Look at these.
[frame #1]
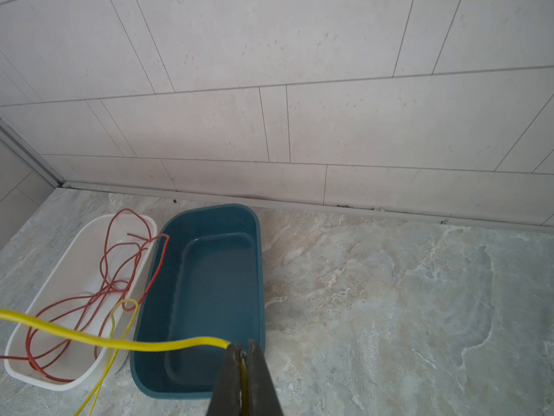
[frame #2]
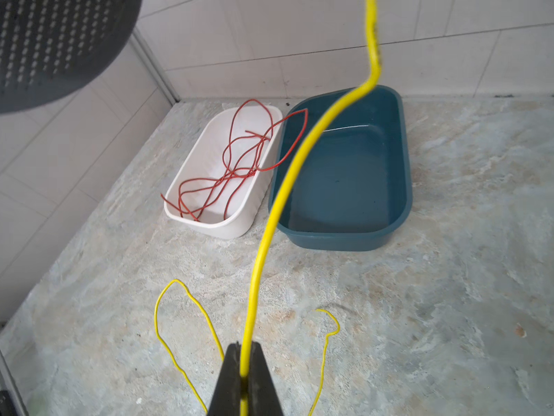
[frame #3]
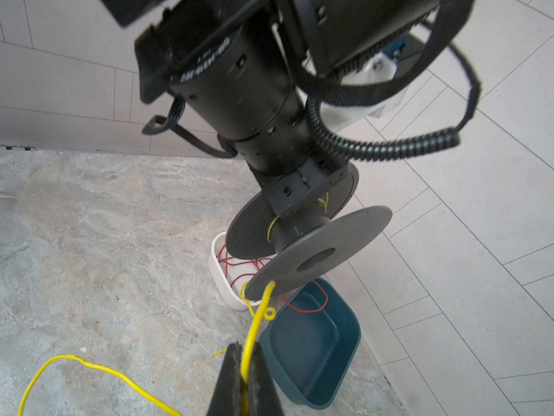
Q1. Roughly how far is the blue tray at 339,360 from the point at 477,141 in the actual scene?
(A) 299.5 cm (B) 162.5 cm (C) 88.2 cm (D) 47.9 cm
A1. D

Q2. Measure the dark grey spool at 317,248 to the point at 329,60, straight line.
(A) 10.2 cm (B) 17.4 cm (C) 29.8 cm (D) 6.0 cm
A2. B

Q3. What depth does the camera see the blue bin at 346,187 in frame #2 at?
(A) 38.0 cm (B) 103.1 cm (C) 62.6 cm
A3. A

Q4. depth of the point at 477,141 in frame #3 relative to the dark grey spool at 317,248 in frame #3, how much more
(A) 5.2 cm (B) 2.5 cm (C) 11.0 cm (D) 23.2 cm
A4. D

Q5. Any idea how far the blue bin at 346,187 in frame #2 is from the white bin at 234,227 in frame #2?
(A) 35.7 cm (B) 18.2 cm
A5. B

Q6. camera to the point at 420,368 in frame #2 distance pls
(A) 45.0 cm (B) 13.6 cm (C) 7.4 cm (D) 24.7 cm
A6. D

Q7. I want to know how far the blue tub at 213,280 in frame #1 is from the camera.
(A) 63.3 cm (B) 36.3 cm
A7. B

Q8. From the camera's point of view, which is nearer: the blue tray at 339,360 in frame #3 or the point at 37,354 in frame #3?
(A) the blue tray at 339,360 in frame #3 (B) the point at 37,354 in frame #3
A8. B

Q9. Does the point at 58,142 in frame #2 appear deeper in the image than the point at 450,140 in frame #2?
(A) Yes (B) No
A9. A

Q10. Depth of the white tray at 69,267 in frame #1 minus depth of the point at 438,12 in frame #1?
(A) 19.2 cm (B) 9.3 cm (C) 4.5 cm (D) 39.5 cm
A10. B

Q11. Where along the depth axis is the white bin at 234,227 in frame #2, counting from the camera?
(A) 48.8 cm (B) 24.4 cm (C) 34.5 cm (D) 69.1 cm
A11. C

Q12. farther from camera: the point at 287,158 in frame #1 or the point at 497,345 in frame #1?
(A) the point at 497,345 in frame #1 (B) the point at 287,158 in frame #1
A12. B

